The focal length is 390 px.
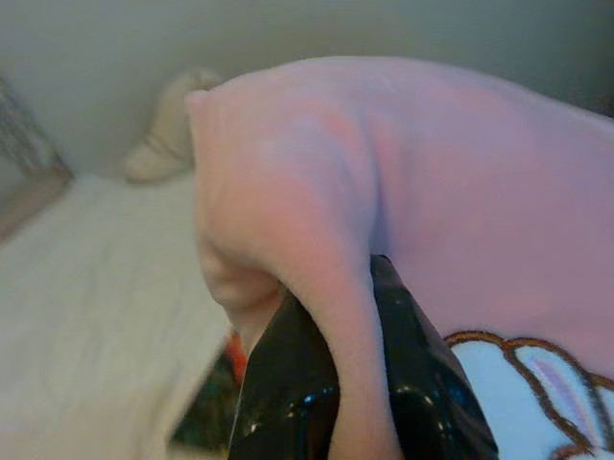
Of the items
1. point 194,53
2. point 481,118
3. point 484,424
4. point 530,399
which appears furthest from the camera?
point 194,53

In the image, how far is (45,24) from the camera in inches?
32.62

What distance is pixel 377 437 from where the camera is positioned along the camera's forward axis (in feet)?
0.180

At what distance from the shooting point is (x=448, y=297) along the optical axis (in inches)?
4.18

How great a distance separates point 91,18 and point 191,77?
0.229 meters

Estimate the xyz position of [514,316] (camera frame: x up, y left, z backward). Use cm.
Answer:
(-2.3, -5.6, -10.6)

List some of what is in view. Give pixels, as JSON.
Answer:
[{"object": "cream cushion", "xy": [174, 135]}]

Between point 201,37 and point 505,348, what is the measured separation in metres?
0.929

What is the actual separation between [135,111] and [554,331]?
1016mm

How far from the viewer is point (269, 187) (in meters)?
0.079

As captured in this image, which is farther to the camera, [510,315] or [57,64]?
[57,64]

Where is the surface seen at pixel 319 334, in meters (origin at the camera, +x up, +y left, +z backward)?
(-0.016, -0.002, -0.062)

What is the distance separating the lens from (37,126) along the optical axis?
0.948m

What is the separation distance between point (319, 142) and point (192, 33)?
0.893 meters

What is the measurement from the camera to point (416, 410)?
54 mm

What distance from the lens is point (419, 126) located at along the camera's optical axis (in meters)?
0.126

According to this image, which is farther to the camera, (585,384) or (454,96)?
(454,96)

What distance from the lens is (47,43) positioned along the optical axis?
852mm
